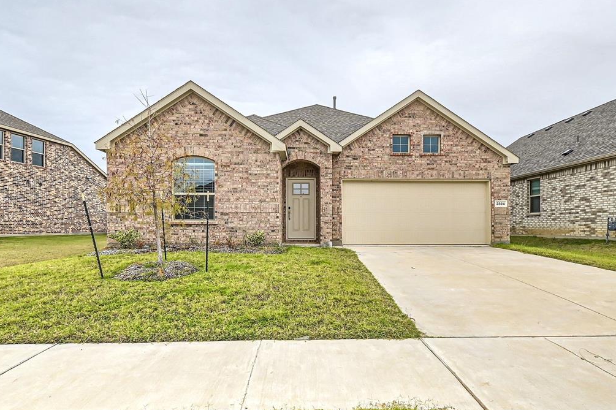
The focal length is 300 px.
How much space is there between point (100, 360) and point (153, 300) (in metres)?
1.64

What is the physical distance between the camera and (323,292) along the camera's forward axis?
16.5 feet

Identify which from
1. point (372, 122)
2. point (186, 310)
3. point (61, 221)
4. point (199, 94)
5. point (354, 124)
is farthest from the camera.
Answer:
point (61, 221)

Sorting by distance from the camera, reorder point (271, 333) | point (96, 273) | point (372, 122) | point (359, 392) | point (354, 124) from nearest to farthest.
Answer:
1. point (359, 392)
2. point (271, 333)
3. point (96, 273)
4. point (372, 122)
5. point (354, 124)

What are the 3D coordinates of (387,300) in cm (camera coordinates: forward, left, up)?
(470, -123, -149)

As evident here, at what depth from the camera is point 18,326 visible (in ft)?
12.2

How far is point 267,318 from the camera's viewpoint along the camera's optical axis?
3926mm

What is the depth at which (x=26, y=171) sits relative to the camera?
1698 centimetres

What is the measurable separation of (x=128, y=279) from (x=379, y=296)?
4628 mm

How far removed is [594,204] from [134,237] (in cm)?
1713

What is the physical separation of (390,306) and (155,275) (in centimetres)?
435

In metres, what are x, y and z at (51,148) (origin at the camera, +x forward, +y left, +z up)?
(18.58, 15.77, 3.52)

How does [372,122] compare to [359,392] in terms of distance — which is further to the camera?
[372,122]

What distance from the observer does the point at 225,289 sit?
508 centimetres

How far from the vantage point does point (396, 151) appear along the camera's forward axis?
473 inches

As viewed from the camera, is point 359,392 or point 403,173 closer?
point 359,392

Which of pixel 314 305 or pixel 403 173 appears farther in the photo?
pixel 403 173

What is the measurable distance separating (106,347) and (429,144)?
1194 cm

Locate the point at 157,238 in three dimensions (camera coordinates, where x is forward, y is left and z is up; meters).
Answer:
(6.40, 3.18, -0.71)

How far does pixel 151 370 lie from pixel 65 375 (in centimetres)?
73

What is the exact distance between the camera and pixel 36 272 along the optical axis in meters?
6.22

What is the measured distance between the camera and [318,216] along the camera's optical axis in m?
12.0

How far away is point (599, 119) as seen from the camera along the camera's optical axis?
47.0 ft
